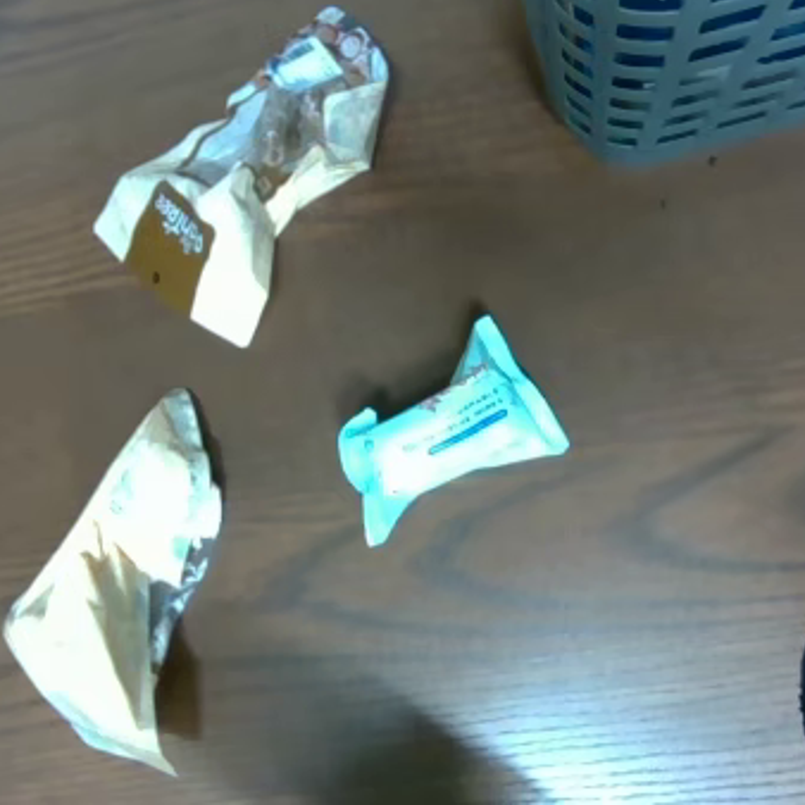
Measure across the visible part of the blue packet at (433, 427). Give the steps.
Physical size ≈ 11.6 cm
Edge pixels: (345, 473), (530, 379)
Size in pixels = √((530 − 345)² + (473 − 379)²) = 208 px
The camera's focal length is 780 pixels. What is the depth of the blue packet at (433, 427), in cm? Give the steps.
Distance from the camera = focal length × physical size / size in pixels = 780 × 11.6 / 208 = 43.5 cm
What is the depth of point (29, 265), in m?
0.548
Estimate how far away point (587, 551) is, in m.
0.430
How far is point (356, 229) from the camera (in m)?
0.499
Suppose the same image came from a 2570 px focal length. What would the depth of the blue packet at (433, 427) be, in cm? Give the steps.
Distance from the camera = focal length × physical size / size in pixels = 2570 × 11.6 / 208 = 143.3 cm
